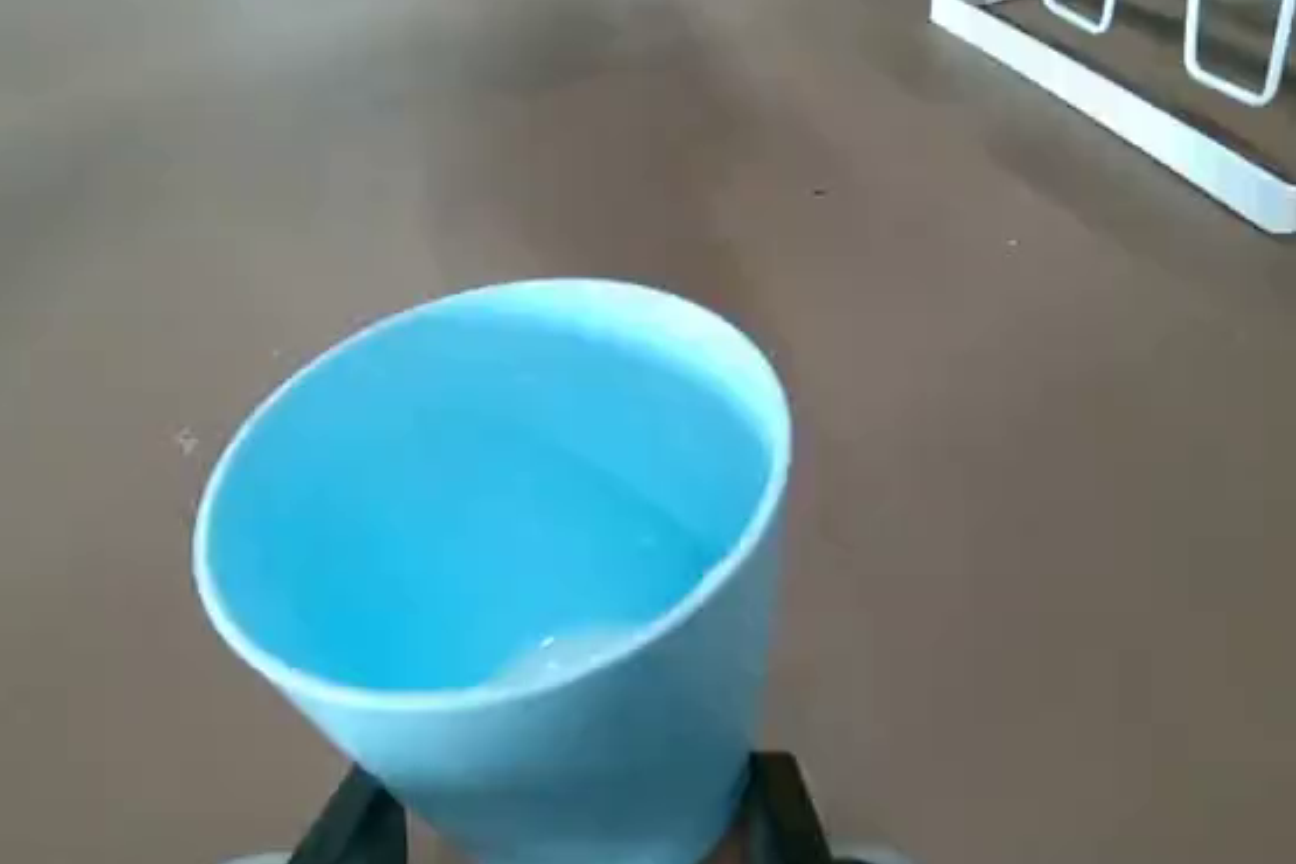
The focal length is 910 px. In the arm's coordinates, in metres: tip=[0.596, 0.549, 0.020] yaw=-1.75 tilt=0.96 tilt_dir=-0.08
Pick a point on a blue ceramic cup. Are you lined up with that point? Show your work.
Blue ceramic cup: at (561, 580)
Going straight down, the gripper lands at: (594, 818)
Error right in the picture ≈ 0.001 m
Error up in the picture ≈ 0.023 m
Picture right, in the arm's axes = (cos(yaw), sin(yaw)) = (cos(-1.75), sin(-1.75)) = (-0.178, -0.984)
Picture up, in the arm's axes = (-sin(yaw), cos(yaw)) = (0.984, -0.178)
Move = error right × picture right + error up × picture up = 0.001 × (-0.178, -0.984) + 0.023 × (0.984, -0.178) = (0.022, -0.005) m
Target = tip + move = (0.596, 0.549) + (0.022, -0.005) = (0.618, 0.544) m
Length of the move = √(0.022² + (-0.005)²) = 0.023 m
Lined up (within 0.02 m)? 0.023 ≥ 0.02, so no
